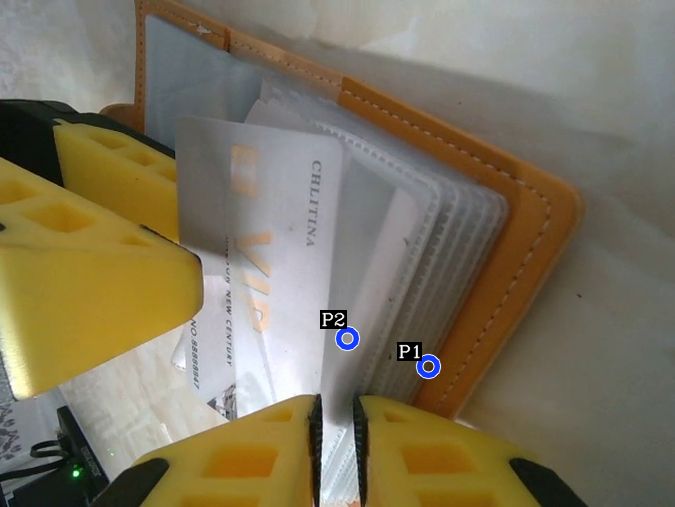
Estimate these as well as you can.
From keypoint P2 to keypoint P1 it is 1.9 cm.
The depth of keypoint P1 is 8.7 cm.
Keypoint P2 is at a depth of 8.4 cm.
